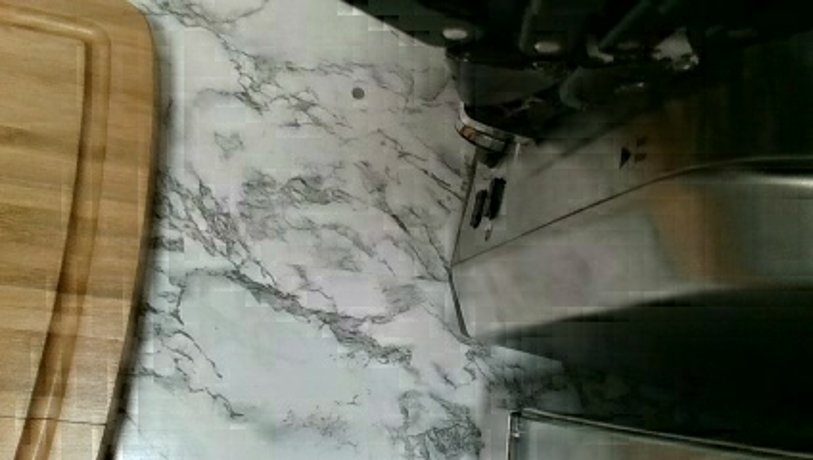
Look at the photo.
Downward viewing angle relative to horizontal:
71 degrees
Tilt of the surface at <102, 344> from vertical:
88 degrees
